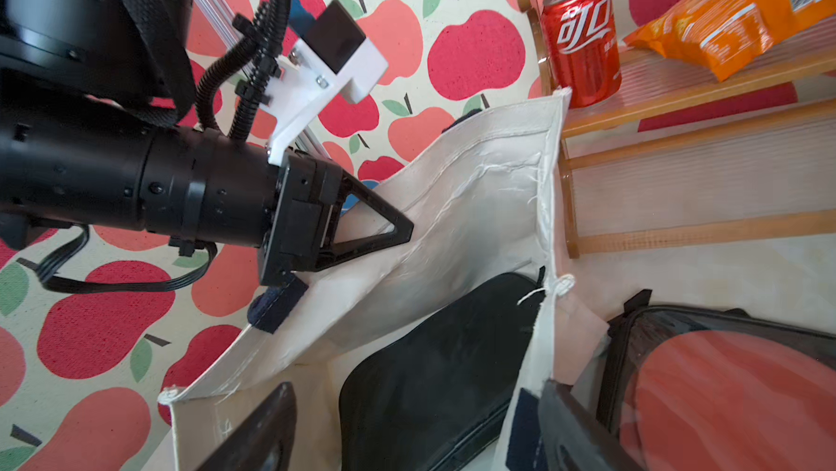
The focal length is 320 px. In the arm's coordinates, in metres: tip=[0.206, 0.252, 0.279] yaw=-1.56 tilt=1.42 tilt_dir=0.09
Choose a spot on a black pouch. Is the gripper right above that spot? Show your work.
Black pouch: pixel (430, 388)
Spot straight below the gripper: below the image
Offset right in the image ≈ -0.092 m
Offset up in the image ≈ 0.127 m
Image right, in the arm's axes = (cos(yaw), sin(yaw)) = (cos(-1.56), sin(-1.56)) = (0.011, -1.000)
Image up, in the arm's axes = (-sin(yaw), cos(yaw)) = (1.000, 0.011)
Move = offset right × image right + offset up × image up = -0.092 × (0.011, -1.000) + 0.127 × (1.000, 0.011) = (0.126, 0.093) m
Target = tip + move = (0.206, 0.252) + (0.126, 0.093) = (0.332, 0.345) m
Distance to move = √(0.126² + 0.093²) = 0.157 m
Lined up (within 0.02 m)? 0.157 ≥ 0.02, so no
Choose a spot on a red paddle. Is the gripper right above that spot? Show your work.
Red paddle: pixel (742, 412)
Spot straight below the gripper: below the image
Offset right in the image ≈ 0.150 m
Offset up in the image ≈ 0.066 m
Image right, in the arm's axes = (cos(yaw), sin(yaw)) = (cos(-1.56), sin(-1.56)) = (0.011, -1.000)
Image up, in the arm's axes = (-sin(yaw), cos(yaw)) = (1.000, 0.011)
Move = offset right × image right + offset up × image up = 0.150 × (0.011, -1.000) + 0.066 × (1.000, 0.011) = (0.068, -0.149) m
Target = tip + move = (0.206, 0.252) + (0.068, -0.149) = (0.274, 0.103) m
Distance to move = √(0.068² + (-0.149)²) = 0.164 m
Lined up (within 0.02 m)? 0.164 ≥ 0.02, so no
